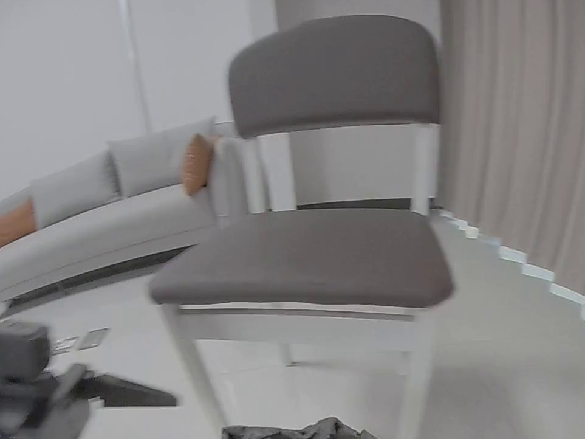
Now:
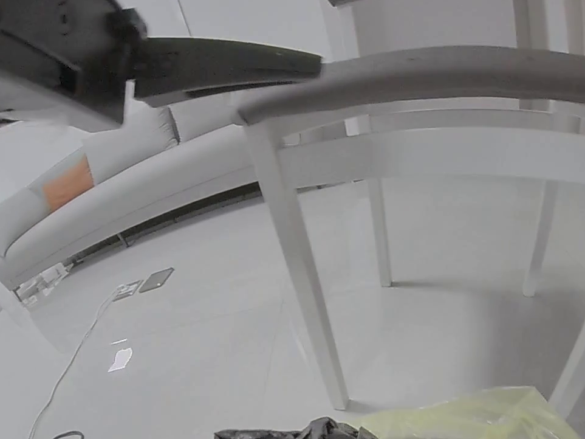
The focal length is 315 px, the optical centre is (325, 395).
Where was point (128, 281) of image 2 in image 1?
[66, 336]
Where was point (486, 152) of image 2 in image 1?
[308, 331]
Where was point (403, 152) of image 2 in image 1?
[257, 328]
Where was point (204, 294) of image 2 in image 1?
[137, 360]
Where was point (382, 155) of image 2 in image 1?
[245, 329]
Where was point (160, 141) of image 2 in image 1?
[104, 193]
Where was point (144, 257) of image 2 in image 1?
[83, 309]
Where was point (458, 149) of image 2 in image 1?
[291, 329]
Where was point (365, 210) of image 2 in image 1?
hidden
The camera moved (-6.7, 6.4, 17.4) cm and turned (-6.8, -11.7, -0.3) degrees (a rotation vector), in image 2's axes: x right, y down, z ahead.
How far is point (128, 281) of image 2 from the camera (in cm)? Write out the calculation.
Match in image 1: (66, 336)
Lens distortion: too large to triangulate
Depth by eye ≈ 123.8 cm
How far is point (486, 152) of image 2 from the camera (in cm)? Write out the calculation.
Match in image 1: (308, 331)
Lens distortion: too large to triangulate
Depth by eye ≈ 18.8 cm
